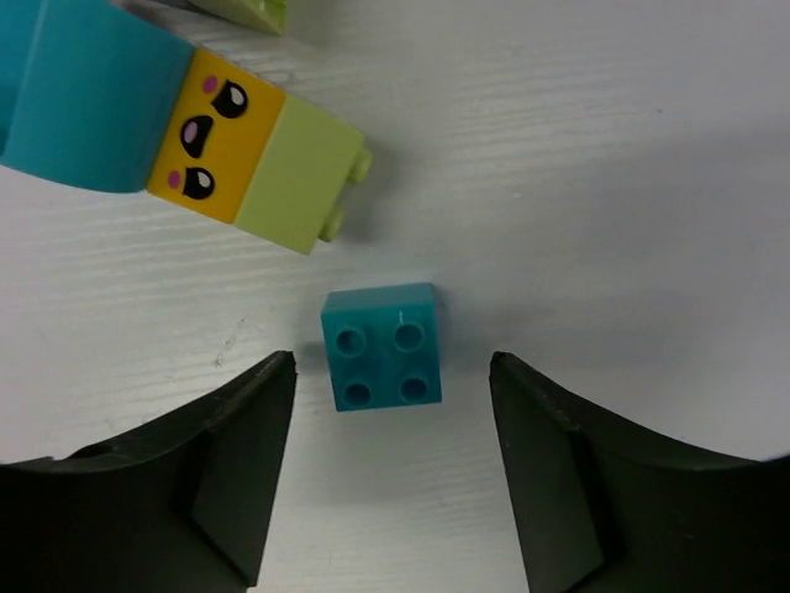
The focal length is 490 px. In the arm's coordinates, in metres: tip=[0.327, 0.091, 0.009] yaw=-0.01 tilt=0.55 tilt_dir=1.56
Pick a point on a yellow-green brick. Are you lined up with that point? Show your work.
Yellow-green brick: pixel (314, 153)
Spot straight below the gripper: (390, 362)
Error right in the image ≈ -0.015 m
Error up in the image ≈ 0.062 m
Image right, in the arm's axes = (cos(yaw), sin(yaw)) = (cos(-0.01), sin(-0.01)) = (1.000, -0.010)
Image up, in the arm's axes = (-sin(yaw), cos(yaw)) = (0.010, 1.000)
Move = error right × image right + error up × image up = -0.015 × (1.000, -0.010) + 0.062 × (0.010, 1.000) = (-0.014, 0.062) m
Goal = tip + move = (0.327, 0.091) + (-0.014, 0.062) = (0.313, 0.153) m
Distance to move = √((-0.014)² + 0.062²) = 0.064 m
Lined up (within 0.02 m)? 0.064 ≥ 0.02, so no
